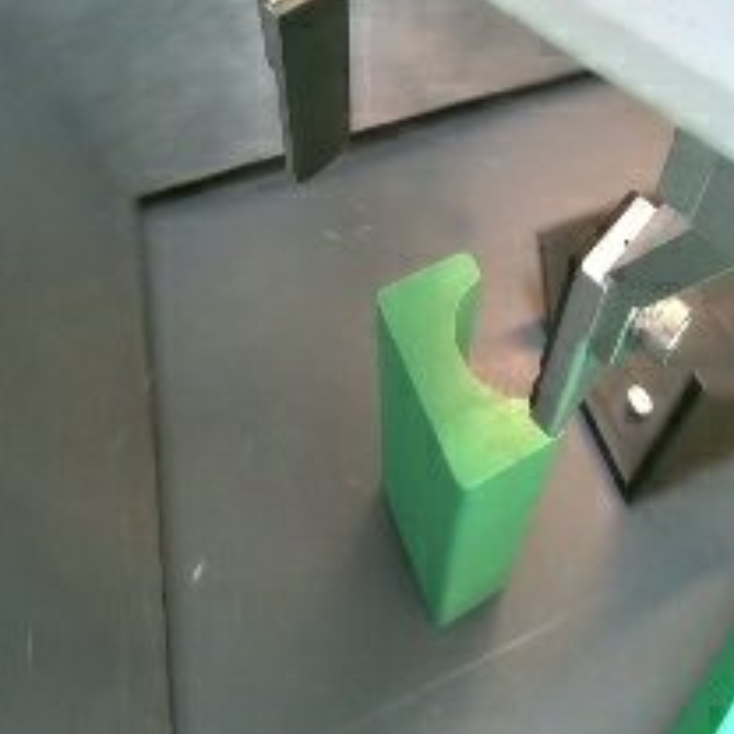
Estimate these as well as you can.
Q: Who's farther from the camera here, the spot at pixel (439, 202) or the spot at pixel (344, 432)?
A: I think the spot at pixel (439, 202).
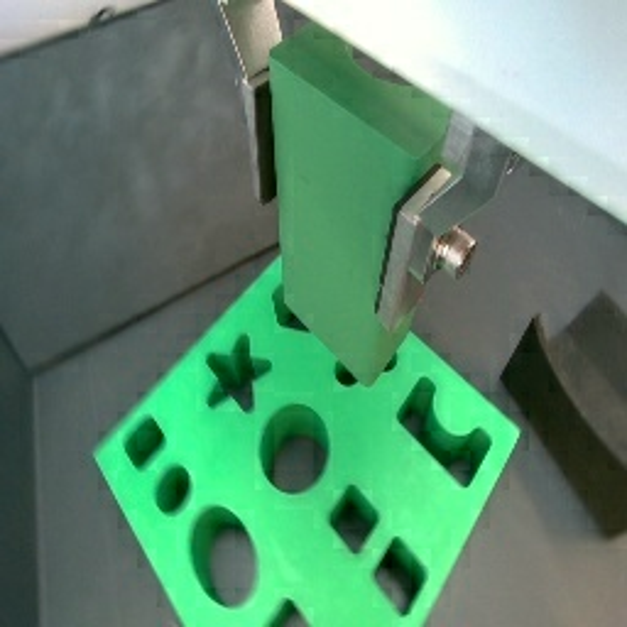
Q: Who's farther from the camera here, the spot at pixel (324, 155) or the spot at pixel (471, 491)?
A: I think the spot at pixel (471, 491).
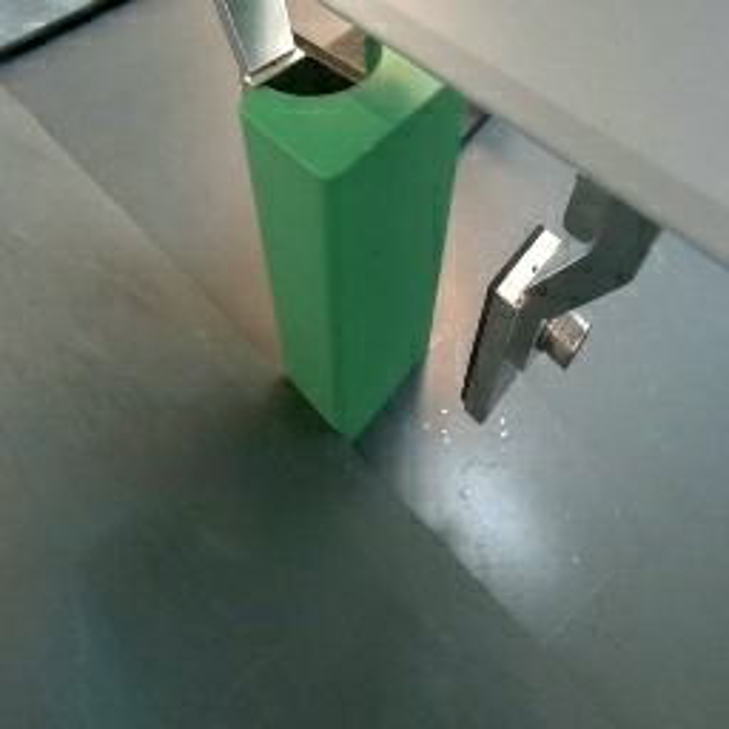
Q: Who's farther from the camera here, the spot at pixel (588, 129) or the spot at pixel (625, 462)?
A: I think the spot at pixel (625, 462).
